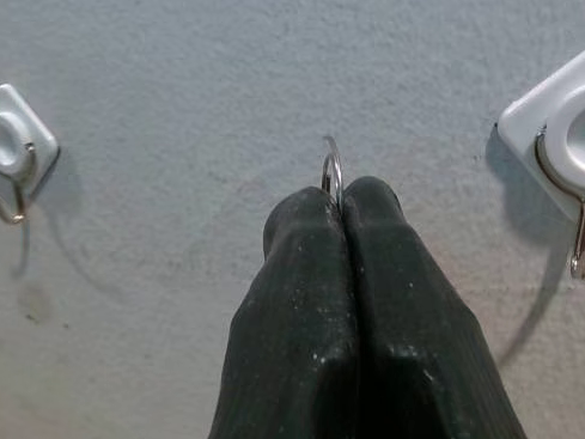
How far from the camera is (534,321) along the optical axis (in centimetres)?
15.0

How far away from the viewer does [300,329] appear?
2.34 inches

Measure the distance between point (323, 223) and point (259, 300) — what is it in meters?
0.02

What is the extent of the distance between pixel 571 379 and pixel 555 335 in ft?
0.05

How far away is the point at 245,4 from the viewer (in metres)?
0.15

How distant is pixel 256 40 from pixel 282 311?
0.395 ft

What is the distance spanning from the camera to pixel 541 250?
0.14m

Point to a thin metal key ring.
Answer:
(331, 166)

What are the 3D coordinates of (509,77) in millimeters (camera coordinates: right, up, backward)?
(59, 39, -129)

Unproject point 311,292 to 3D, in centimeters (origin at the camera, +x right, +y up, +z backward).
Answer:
(0.2, -1.0, -6.4)

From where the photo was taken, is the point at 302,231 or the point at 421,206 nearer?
the point at 302,231

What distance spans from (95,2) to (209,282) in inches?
4.63

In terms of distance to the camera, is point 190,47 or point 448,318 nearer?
point 448,318

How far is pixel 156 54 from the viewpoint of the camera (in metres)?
0.17

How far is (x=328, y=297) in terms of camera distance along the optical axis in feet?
0.21

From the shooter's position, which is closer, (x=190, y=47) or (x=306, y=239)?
(x=306, y=239)

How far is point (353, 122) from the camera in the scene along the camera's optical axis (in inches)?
6.07

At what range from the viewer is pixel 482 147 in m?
0.14
